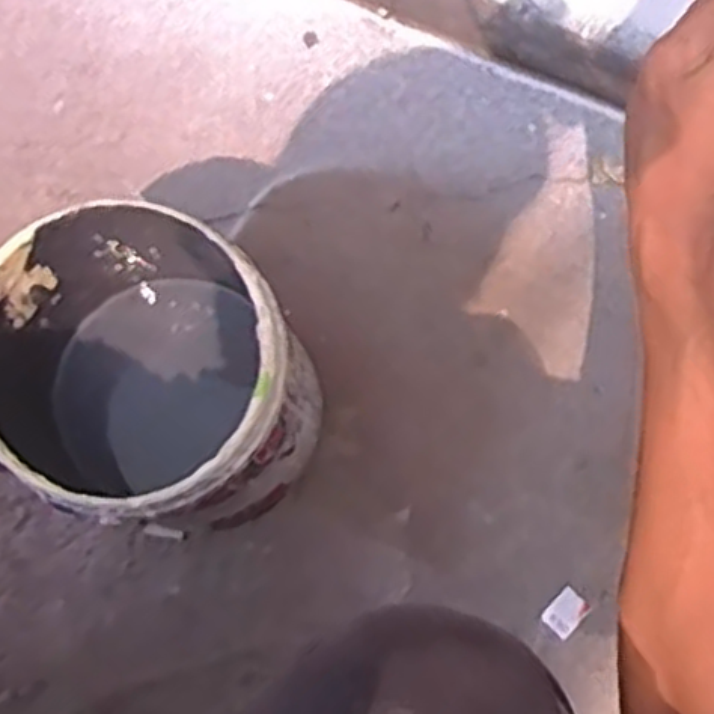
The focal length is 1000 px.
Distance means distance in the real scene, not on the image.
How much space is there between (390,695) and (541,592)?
1.279 ft

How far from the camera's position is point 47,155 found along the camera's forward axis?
0.787 m

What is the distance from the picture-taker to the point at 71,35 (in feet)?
2.648

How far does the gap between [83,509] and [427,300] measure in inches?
11.71

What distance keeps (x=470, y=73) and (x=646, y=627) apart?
49.2 cm

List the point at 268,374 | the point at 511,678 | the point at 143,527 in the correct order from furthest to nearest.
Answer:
the point at 143,527, the point at 268,374, the point at 511,678

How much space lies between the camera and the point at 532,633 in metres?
0.675

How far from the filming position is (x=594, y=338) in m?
0.714

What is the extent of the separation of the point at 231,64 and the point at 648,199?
1.480ft

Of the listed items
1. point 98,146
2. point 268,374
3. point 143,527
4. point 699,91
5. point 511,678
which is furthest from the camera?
point 98,146

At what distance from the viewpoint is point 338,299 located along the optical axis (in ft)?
2.416

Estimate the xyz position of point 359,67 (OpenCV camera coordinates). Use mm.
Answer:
(3, -222, 778)

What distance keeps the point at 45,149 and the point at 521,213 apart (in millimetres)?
363

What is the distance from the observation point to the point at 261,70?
0.780 metres

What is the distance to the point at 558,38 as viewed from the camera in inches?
27.80

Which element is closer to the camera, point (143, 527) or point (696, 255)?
point (696, 255)

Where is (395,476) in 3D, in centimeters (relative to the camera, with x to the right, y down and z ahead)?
(2.8, 8.6, 71.7)

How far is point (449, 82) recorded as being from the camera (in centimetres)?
76.8

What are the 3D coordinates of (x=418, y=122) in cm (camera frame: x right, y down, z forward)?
(4.7, -17.8, 76.7)

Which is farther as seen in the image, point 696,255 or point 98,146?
point 98,146

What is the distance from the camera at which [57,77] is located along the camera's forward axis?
2.630 ft

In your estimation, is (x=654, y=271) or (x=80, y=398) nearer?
(x=654, y=271)

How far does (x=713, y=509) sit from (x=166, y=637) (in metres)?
0.430
